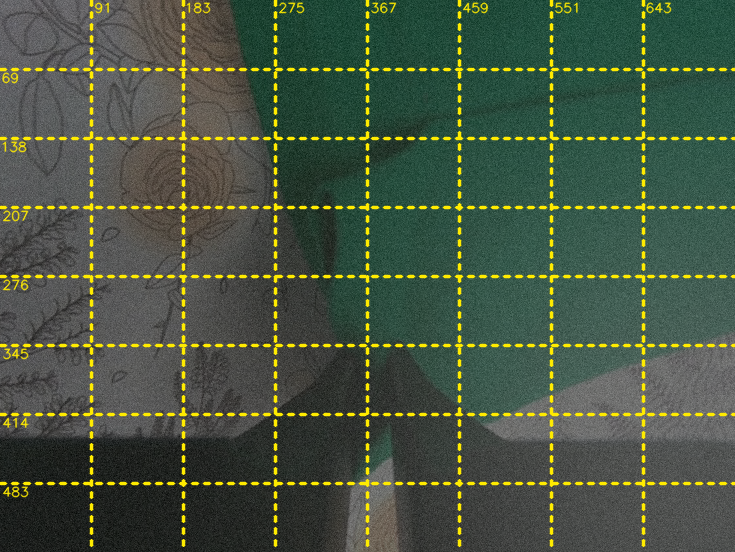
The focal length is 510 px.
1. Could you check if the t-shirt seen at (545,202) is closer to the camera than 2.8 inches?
no
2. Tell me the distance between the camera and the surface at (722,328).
7.7 inches
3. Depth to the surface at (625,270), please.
6.8 inches
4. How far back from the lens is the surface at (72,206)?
4.7 inches
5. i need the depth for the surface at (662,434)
8.1 inches
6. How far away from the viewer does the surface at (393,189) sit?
5.4 inches
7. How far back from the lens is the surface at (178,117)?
4.8 inches
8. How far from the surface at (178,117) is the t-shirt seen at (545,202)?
4.2 inches
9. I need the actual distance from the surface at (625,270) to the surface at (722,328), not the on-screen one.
2.4 inches
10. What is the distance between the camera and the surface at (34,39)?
4.3 inches
